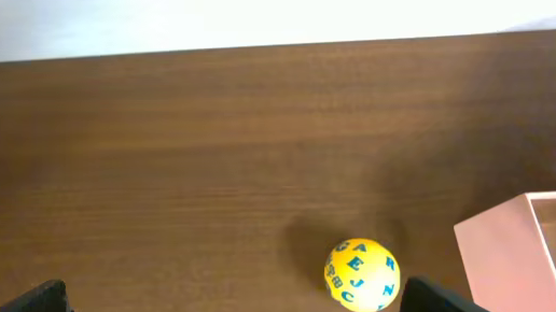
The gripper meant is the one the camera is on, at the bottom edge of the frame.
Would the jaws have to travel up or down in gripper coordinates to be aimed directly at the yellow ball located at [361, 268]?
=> down
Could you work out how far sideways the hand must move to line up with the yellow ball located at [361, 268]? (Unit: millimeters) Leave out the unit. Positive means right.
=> 104
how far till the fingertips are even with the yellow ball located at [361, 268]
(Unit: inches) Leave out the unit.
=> 6.4
